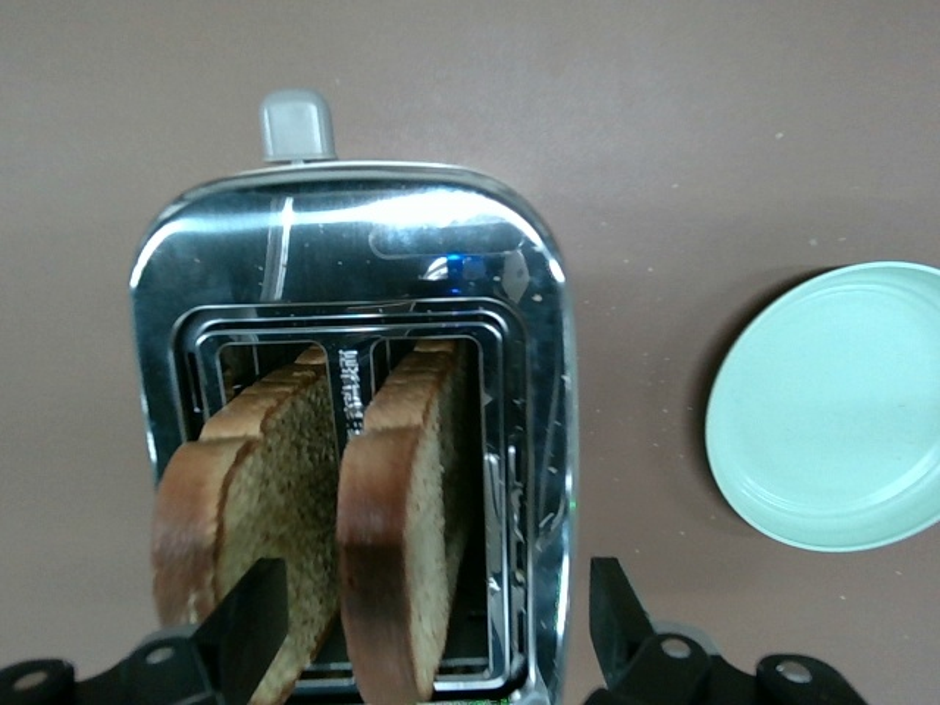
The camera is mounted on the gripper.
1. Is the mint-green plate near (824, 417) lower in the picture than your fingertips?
no
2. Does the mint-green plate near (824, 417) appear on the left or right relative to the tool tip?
right
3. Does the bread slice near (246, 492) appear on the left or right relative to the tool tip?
left
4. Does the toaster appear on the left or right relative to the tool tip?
left
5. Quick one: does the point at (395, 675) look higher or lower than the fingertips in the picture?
lower
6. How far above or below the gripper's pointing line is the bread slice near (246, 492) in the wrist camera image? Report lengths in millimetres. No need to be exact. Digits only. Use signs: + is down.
-21
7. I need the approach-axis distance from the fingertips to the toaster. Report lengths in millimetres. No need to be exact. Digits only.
24
